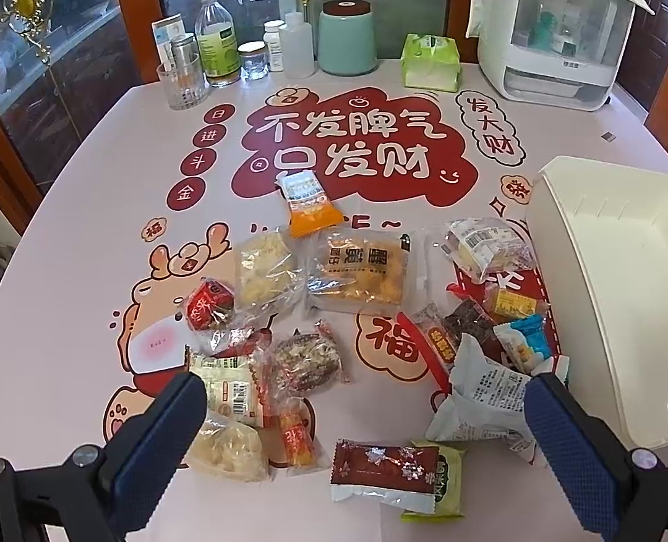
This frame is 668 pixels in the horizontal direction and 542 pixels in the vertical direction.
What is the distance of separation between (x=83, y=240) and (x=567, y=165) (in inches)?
24.22

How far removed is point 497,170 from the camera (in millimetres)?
468

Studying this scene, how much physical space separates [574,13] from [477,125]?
28.9 centimetres

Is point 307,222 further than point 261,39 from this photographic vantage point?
No

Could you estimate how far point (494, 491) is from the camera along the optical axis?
249 millimetres

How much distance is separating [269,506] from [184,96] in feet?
2.195

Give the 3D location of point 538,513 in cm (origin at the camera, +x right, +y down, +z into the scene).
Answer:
(16.3, 20.0, 23.0)

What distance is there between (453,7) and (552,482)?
2.638 feet

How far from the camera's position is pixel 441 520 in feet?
0.779

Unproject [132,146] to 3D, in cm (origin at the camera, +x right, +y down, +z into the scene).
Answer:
(-34.8, -21.1, 56.2)

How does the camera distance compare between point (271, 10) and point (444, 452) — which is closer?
point (444, 452)

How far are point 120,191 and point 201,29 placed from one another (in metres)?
0.342

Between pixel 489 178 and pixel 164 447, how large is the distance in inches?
18.87

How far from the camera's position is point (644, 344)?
0.300 metres

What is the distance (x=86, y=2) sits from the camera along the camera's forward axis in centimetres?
131.5

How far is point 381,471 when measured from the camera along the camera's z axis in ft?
0.829

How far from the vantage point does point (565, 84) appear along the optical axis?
53.8 cm

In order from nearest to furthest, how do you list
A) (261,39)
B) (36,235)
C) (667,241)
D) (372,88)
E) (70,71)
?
1. (667,241)
2. (36,235)
3. (372,88)
4. (261,39)
5. (70,71)

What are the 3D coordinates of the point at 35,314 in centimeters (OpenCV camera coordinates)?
(-38.4, 5.6, 37.4)

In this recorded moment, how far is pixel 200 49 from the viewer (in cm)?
59.4

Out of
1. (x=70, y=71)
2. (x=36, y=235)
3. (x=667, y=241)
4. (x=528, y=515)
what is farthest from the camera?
(x=70, y=71)

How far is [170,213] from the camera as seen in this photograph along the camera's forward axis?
453 mm
